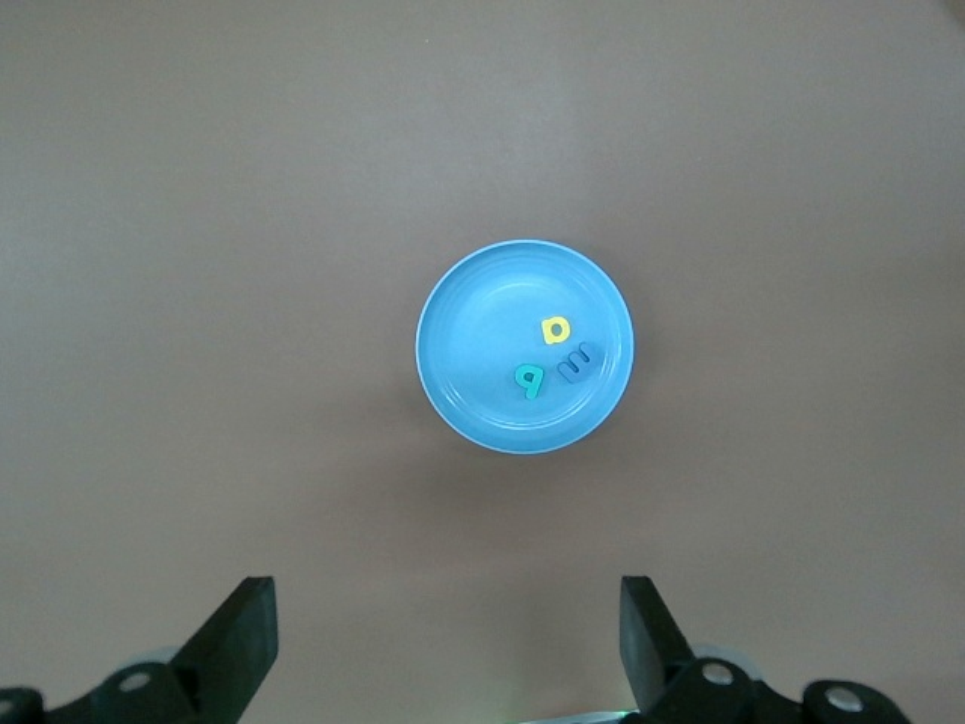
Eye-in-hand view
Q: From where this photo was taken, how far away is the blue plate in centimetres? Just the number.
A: 54.3
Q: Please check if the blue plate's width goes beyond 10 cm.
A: Yes.
